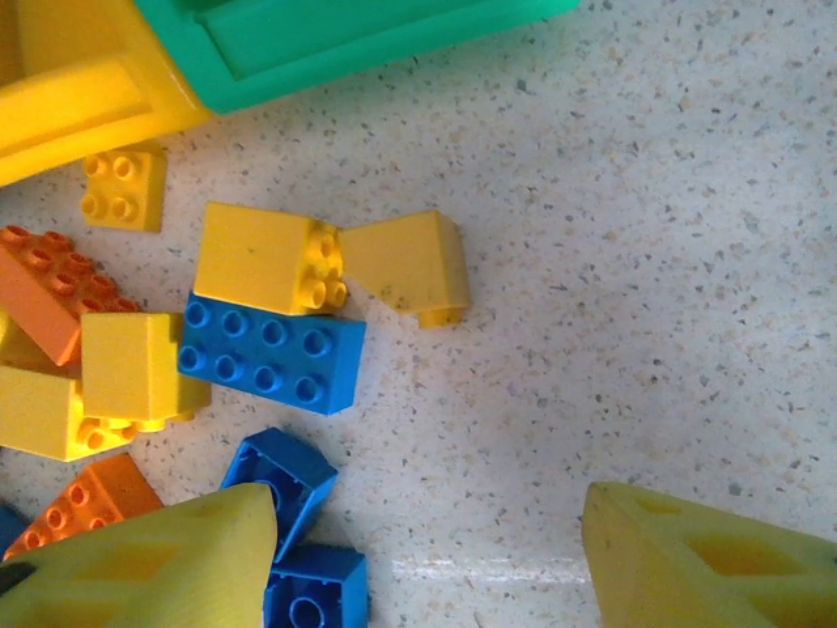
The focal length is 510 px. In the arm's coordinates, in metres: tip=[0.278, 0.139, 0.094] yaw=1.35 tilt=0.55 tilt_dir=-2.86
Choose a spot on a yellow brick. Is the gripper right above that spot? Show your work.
Yellow brick: at (266, 261)
Where the gripper would land: (498, 425)
Offset right in the picture: about -0.068 m
Offset up in the picture: about 0.055 m
Picture right, in the arm's axes = (cos(yaw), sin(yaw)) = (cos(1.35), sin(1.35)) = (0.219, 0.976)
Picture up, in the arm's axes = (-sin(yaw), cos(yaw)) = (-0.976, 0.219)
Move = offset right * picture right + offset up * picture up = -0.068 * (0.219, 0.976) + 0.055 * (-0.976, 0.219) = (-0.069, -0.054) m
Goal = tip + move = (0.278, 0.139) + (-0.069, -0.054) = (0.209, 0.085) m
Distance to move = sqrt((-0.069)^2 + (-0.054)^2) = 0.088 m
Lined up (within 0.02 m)? 0.088 >= 0.02, so no
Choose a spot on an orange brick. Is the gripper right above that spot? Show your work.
Orange brick: at (50, 284)
Where the gripper would land: (498, 425)
Offset right in the picture: about -0.166 m
Offset up in the picture: about 0.051 m
Picture right, in the arm's axes = (cos(yaw), sin(yaw)) = (cos(1.35), sin(1.35)) = (0.219, 0.976)
Picture up, in the arm's axes = (-sin(yaw), cos(yaw)) = (-0.976, 0.219)
Move = offset right * picture right + offset up * picture up = -0.166 * (0.219, 0.976) + 0.051 * (-0.976, 0.219) = (-0.086, -0.151) m
Goal = tip + move = (0.278, 0.139) + (-0.086, -0.151) = (0.192, -0.012) m
Distance to move = sqrt((-0.086)^2 + (-0.151)^2) = 0.174 m
Lined up (within 0.02 m)? 0.174 >= 0.02, so no
